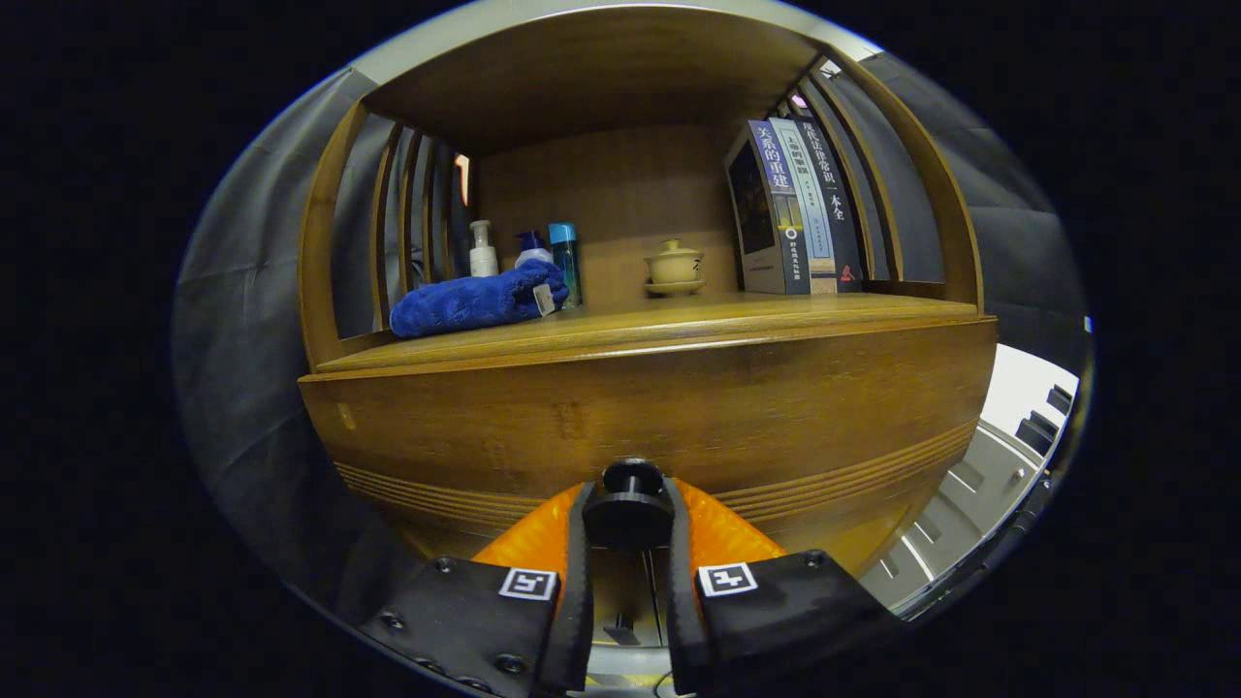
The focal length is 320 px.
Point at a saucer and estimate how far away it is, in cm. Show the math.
Pixel: (683, 287)
Opposite edges: (647, 290), (703, 285)
Apparent size = √((703 − 647)² + (290 − 285)²) = 56 px
Real size ≈ 7.7 cm
Depth = focal length × real size ÷ apparent size = 320 × 7.7 ÷ 56 = 44.0 cm
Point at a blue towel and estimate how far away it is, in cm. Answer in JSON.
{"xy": [476, 301], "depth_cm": 26.3}
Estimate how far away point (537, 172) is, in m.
0.454
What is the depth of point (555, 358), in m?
0.135
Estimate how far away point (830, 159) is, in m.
0.234
